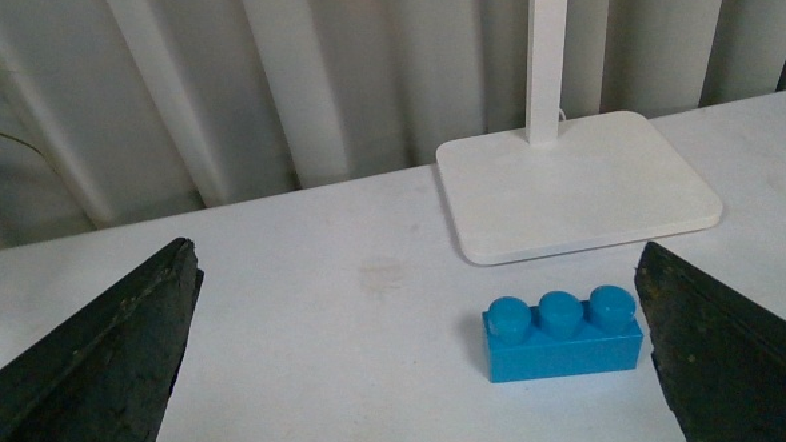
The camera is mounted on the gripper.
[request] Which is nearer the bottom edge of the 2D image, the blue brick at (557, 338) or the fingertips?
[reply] The blue brick at (557, 338).
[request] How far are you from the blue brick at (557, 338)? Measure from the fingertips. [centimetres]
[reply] 28.3 centimetres.
